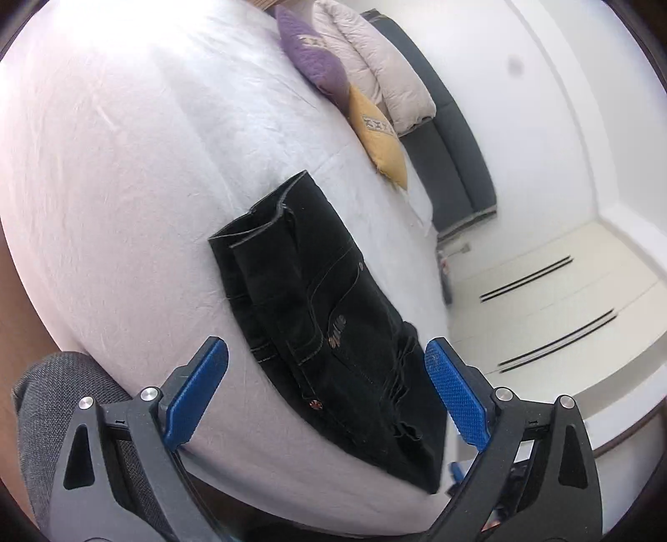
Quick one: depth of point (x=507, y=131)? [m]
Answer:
1.736
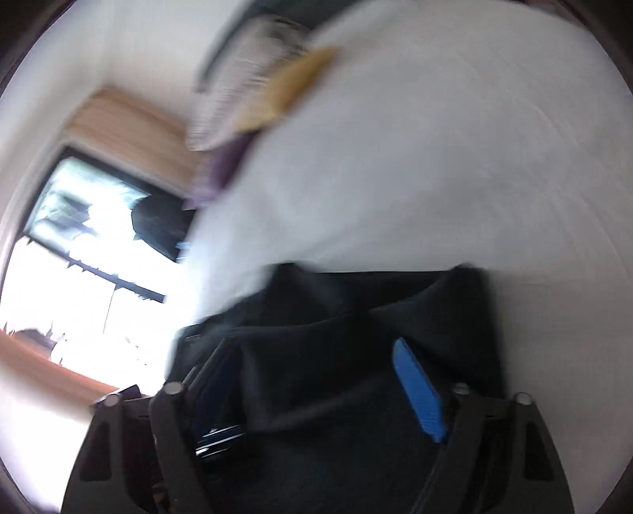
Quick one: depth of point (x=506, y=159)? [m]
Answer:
0.133
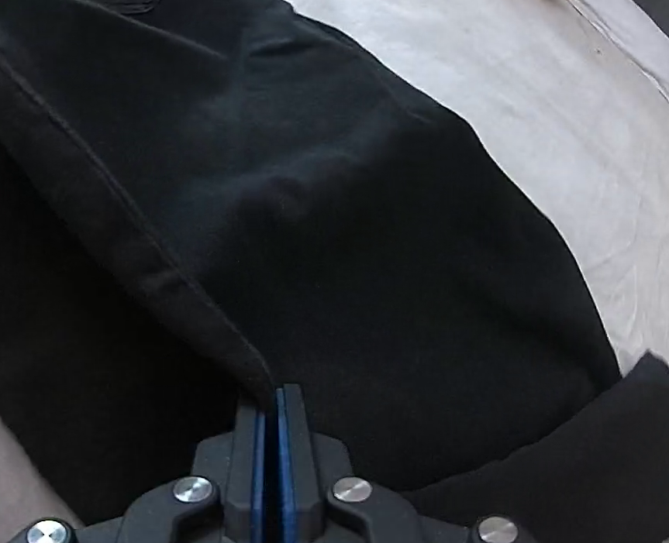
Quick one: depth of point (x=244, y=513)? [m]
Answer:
0.074
